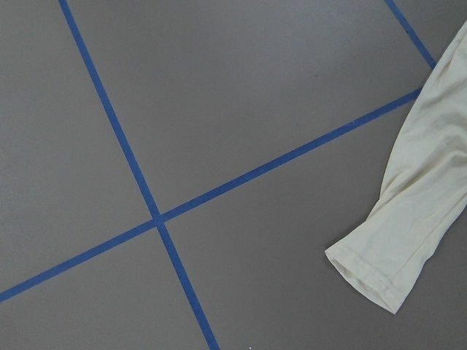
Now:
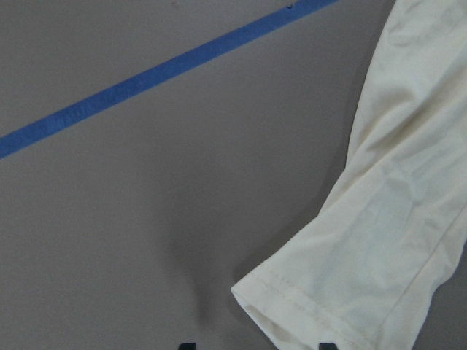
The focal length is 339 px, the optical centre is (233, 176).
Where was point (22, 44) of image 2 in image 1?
[234, 143]
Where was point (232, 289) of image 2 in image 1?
[325, 251]
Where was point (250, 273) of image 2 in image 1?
[333, 245]
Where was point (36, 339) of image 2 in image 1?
[242, 266]
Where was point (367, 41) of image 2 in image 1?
[391, 138]
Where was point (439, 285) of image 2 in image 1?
[426, 260]
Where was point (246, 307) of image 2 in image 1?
[332, 260]
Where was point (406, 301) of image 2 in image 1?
[409, 264]
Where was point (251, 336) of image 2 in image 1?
[333, 274]
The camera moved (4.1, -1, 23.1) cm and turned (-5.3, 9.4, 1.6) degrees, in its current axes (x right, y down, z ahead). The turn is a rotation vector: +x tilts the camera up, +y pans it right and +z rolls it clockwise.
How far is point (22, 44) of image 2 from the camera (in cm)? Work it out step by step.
In image 1: (234, 143)
Lens distortion: small
With the camera's turn undone = (234, 143) rotated by (5.3, -9.4, -1.6) degrees = (176, 111)
Disparity in x = 176 − 22 = 154 px
Pixels from centre = 176 − 233 = -57 px
Depth = (focal length × move right − pixels from centre × move ahead) ÷ disparity = (339 × 4.1 − (-57) × 23.1) ÷ 154 = (1389.9 − (-1316.7)) ÷ 154 = 2706.6 ÷ 154 = 17.6 cm
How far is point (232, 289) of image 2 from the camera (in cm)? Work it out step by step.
In image 1: (325, 251)
Lens distortion: small
With the camera's turn undone = (325, 251) rotated by (5.3, -9.4, -1.6) degrees = (268, 215)
Disparity in y = 215 − 289 = -74 px
Pixels from centre = 215 − 176 = 39 px
Depth = (focal length × move down − pixels from centre × move ahead) ÷ disparity = (339 × (-1) − 39 × 23.1) ÷ (-74) = (-339 − 900.9) ÷ (-74) = -1239.9 ÷ (-74) = 16.8 cm
